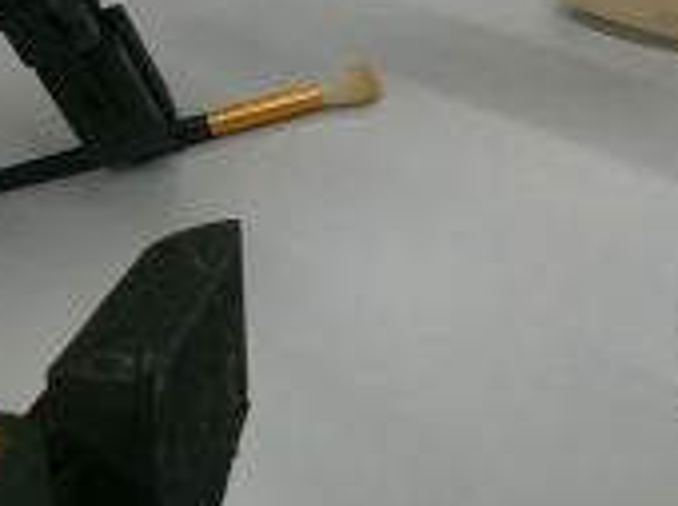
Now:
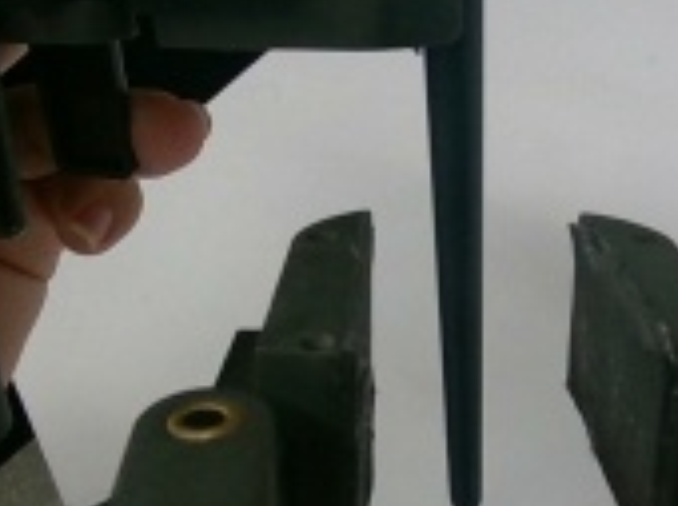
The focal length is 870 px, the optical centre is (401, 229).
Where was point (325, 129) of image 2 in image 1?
out of view
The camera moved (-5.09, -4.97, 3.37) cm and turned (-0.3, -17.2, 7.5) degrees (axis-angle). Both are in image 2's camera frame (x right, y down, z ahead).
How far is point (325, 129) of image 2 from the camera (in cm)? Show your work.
Same point in image 1: out of view, so can't triangulate
Estimated depth ~ 41.1 cm
